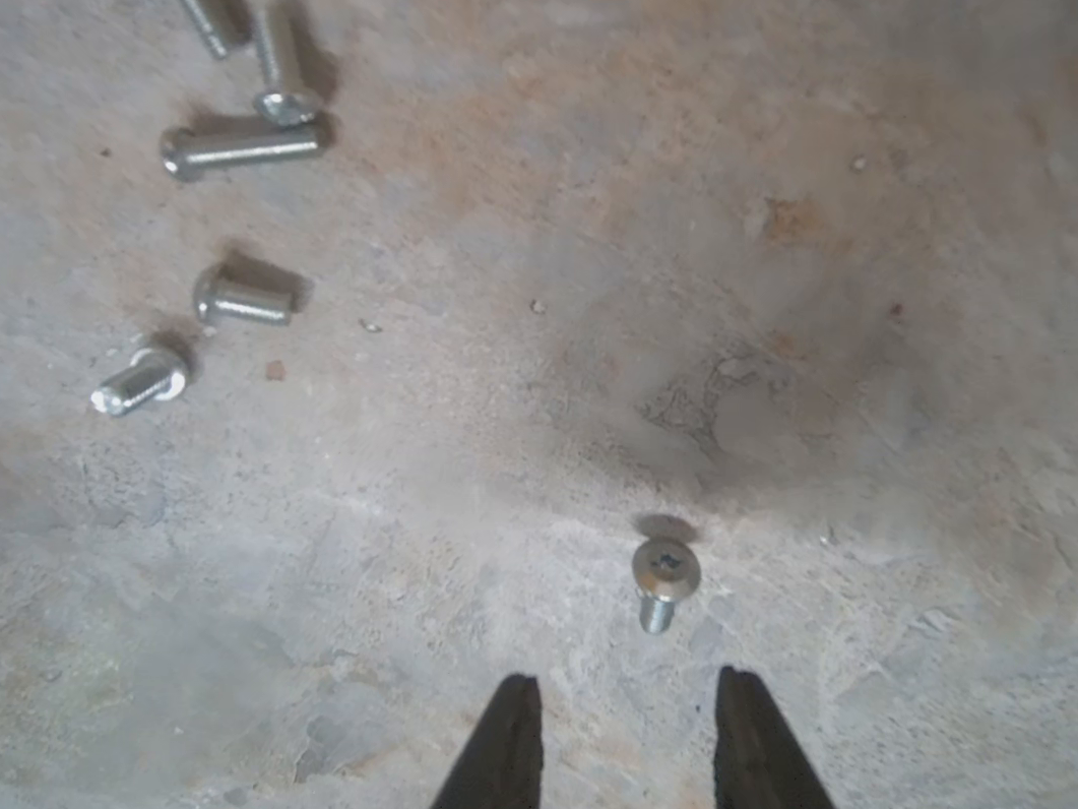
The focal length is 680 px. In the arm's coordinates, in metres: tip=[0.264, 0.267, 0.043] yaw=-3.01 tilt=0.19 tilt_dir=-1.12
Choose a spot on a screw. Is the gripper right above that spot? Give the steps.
Screw: pixel (660, 563)
Spot straight below the gripper: (643, 565)
Gap right in the picture ≈ 0.003 m
Gap up in the picture ≈ 0.001 m
Picture right, in the arm's axes = (cos(yaw), sin(yaw)) = (cos(-3.01), sin(-3.01)) = (-0.991, -0.131)
Picture up, in the arm's axes = (-sin(yaw), cos(yaw)) = (0.131, -0.991)
Move = gap right · picture right + gap up · picture up = 0.003 · (-0.991, -0.131) + 0.001 · (0.131, -0.991) = (-0.003, -0.001) m
New position = tip + move = (0.264, 0.267) + (-0.003, -0.001) = (0.261, 0.266) m
Length of the move = √((-0.003)² + (-0.001)²) = 0.003 m
Lined up (within 0.02 m)? 0.003 < 0.02, so yes
